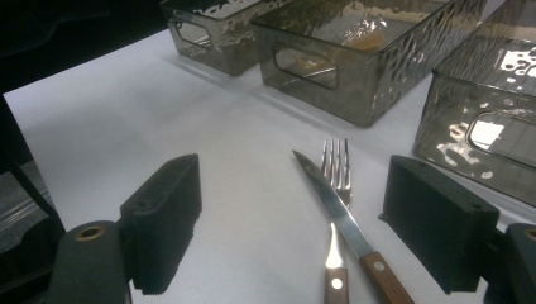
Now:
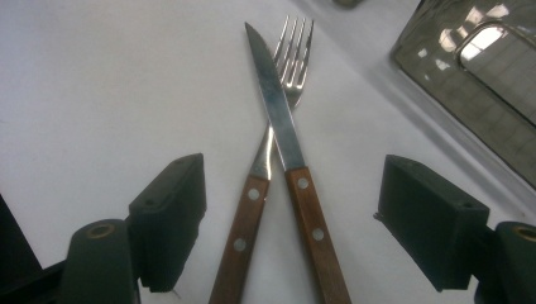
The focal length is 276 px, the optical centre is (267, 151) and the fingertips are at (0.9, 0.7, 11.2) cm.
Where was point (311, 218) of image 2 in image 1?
[397, 297]
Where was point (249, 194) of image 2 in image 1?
[332, 284]
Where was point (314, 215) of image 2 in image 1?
[399, 294]
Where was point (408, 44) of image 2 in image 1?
[425, 142]
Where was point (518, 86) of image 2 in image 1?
[534, 157]
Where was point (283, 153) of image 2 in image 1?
[352, 243]
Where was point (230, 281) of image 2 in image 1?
out of view
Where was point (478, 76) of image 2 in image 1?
[495, 152]
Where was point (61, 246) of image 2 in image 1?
out of view
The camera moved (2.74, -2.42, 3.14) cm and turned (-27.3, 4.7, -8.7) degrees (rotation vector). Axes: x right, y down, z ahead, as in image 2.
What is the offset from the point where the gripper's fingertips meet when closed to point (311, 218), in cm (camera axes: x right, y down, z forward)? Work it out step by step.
Same point in image 1: (397, 297)
Lens distortion: small
Without the rotation = (397, 297) rotated by (27.3, -4.7, 8.7) degrees = (345, 165)
Disparity in y = 165 - 218 = -53 px
Pixels from centre = 165 - 151 = 14 px
Depth = (focal length * move down - pixels from centre * move ahead) / disparity = (276 * (-2.42) - 14 * 3.14) / (-53) = (-667.92 - 43.96) / (-53) = -711.88 / (-53) = 13.4 cm
Right of the camera = (x - centre x) * depth / focal length = (311 - 267) * 13.4 / 276 = 2.1 cm
Down from the camera = (y - centre y) * depth / focal length = (218 - 151) * 13.4 / 276 = 3.3 cm
From the fingertips = (right, down, depth) - fingertips = (2.1, 3.3, 13.4) - (0.9, 0.7, 11.2) = (1.2, 2.6, 2.2) cm
Between the fingers? no
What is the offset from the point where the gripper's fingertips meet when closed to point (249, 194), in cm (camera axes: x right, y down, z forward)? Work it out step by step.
Same point in image 1: (332, 284)
Lens distortion: small
Without the rotation = (332, 284) rotated by (27.3, -4.7, 8.7) degrees = (294, 149)
Disparity in x = 294 - 249 = 45 px
Pixels from centre = 294 - 267 = 27 px
Depth = (focal length * move right - pixels from centre * move ahead) / disparity = (276 * 2.74 - 27 * 3.14) / 45 = (756.24 - 84.78) / 45 = 671.46 / 45 = 14.9 cm
Right of the camera = (x - centre x) * depth / focal length = (249 - 267) * 14.9 / 276 = -1.0 cm
Down from the camera = (y - centre y) * depth / focal length = (194 - 151) * 14.9 / 276 = 2.3 cm
From the fingertips = (right, down, depth) - fingertips = (-1.0, 2.3, 14.9) - (0.9, 0.7, 11.2) = (-1.9, 1.6, 3.7) cm
Between the fingers? no
